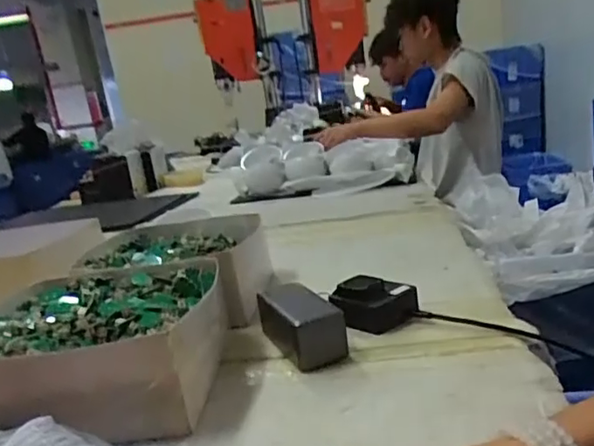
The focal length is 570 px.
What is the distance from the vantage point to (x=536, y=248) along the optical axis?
1.296 m

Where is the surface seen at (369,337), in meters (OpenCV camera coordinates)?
(0.076, 0.121, 0.592)

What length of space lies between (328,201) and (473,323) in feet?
2.799

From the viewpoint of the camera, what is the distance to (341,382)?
50.3 centimetres

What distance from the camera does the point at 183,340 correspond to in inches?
18.18

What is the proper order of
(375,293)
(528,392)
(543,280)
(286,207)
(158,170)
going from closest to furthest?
(528,392) → (375,293) → (543,280) → (286,207) → (158,170)

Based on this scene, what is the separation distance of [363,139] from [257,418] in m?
1.170

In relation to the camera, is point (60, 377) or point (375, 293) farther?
point (375, 293)

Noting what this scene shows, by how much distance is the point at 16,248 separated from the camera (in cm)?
98.5

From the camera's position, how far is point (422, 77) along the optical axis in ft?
8.880

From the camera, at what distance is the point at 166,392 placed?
47.1 cm

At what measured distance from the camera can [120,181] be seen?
1.786 metres

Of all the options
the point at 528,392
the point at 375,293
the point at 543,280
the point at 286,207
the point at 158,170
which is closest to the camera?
the point at 528,392

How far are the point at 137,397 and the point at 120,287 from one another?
0.161m

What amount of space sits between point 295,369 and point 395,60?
7.944 feet

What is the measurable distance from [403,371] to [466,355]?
0.210 ft

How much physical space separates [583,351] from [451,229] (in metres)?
0.650

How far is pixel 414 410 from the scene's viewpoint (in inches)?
17.69

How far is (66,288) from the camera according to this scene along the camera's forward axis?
25.27 inches

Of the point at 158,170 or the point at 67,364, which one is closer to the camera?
the point at 67,364

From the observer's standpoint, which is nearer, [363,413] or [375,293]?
[363,413]

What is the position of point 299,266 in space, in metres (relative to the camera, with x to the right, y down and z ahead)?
(0.004, 0.066, 0.855)

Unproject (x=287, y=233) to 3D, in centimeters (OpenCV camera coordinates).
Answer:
(-1.5, 1.9, 103.3)
